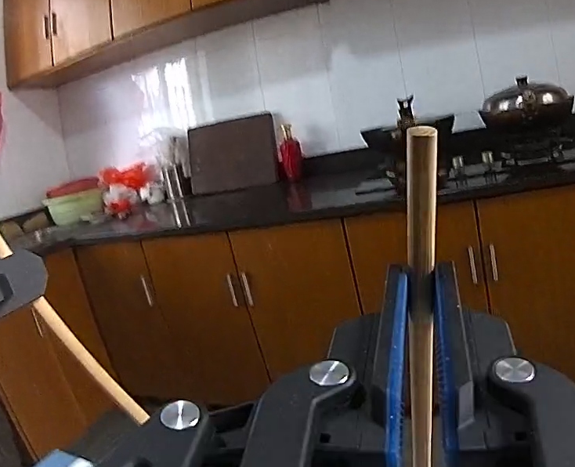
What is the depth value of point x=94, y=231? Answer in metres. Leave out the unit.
1.88
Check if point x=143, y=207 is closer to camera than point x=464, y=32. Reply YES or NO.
NO
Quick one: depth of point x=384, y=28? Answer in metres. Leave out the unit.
1.73
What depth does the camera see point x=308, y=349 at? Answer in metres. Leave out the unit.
1.56
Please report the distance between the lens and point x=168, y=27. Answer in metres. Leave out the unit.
1.74
